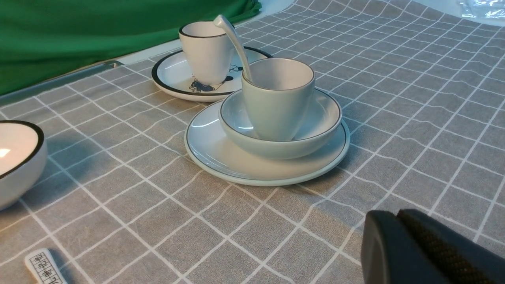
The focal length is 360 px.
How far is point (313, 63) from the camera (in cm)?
60.3
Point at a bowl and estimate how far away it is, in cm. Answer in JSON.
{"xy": [23, 148], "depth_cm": 34.7}
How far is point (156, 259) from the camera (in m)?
0.285
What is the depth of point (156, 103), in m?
0.497
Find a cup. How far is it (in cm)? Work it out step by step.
Pixel: (277, 97)
Edge pixels: (244, 99), (311, 99)
Apparent size = 311 - 244 = 67 px
Physical size ~ 6.7 cm
Distance = focal length * physical size / apparent size = 360 * 6.7 / 67 = 36.0 cm
